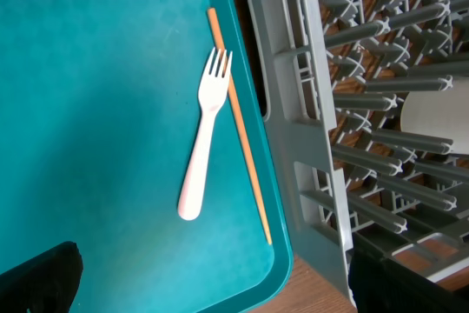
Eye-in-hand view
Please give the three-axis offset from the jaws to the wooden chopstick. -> left by 0 centimetres, up by 7 centimetres, forward by 20 centimetres
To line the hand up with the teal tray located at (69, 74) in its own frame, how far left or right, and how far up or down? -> left by 12 centimetres, up by 3 centimetres
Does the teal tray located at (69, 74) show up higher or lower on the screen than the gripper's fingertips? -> higher
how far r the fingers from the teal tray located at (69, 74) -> 21 centimetres
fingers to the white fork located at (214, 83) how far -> 19 centimetres
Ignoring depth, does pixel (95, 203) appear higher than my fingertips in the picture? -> yes
